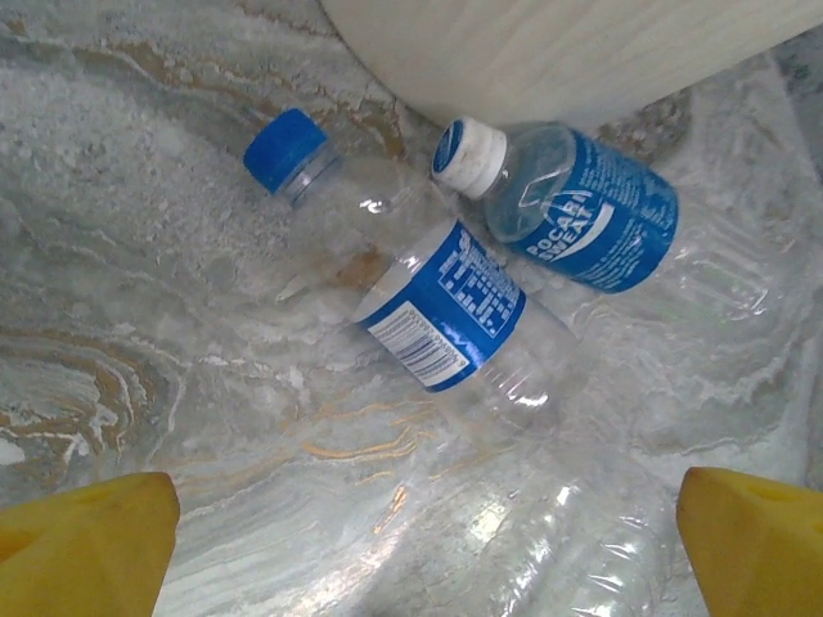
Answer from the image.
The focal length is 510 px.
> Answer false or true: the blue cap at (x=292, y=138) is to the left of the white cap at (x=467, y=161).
true
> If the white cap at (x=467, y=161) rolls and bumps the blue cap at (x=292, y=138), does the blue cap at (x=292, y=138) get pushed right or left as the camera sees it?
left
